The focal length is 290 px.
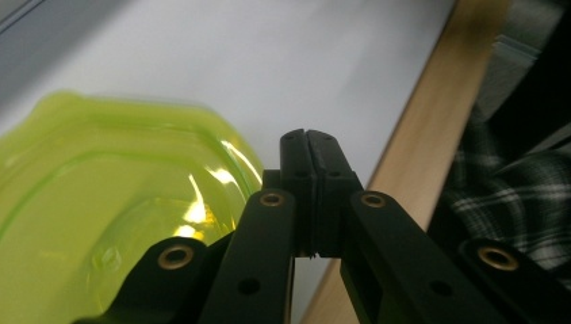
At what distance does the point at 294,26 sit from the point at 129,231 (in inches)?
6.62

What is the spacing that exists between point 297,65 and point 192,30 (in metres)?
0.076

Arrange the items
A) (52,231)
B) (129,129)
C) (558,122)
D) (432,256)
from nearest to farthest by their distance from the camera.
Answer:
(432,256) < (52,231) < (129,129) < (558,122)

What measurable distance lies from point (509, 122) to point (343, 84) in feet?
0.839

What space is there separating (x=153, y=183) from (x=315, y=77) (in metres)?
0.118

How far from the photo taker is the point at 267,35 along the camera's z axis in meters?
0.204

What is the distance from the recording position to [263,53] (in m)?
0.198

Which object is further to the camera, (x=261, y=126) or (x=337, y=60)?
(x=337, y=60)

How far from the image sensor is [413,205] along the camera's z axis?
0.175 metres

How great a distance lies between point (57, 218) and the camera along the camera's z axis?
0.137 metres

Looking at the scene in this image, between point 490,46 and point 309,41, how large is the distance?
0.152 metres

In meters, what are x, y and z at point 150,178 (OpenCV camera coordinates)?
(-0.071, 0.009, 0.154)

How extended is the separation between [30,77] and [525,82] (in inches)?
17.26

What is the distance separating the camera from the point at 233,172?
0.526ft

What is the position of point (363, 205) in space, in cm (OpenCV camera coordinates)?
(2.0, 1.1, 7.4)

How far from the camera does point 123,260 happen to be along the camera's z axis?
0.130 m

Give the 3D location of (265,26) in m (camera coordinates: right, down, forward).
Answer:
(-0.014, -0.096, 0.207)

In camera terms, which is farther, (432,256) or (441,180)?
(441,180)

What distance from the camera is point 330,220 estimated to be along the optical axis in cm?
8.6

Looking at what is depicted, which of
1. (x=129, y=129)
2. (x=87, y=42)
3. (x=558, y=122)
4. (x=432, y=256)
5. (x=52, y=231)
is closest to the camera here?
(x=432, y=256)

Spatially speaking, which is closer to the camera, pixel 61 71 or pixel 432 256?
pixel 432 256

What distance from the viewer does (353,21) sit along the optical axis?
0.714ft

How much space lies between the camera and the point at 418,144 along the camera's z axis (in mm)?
191
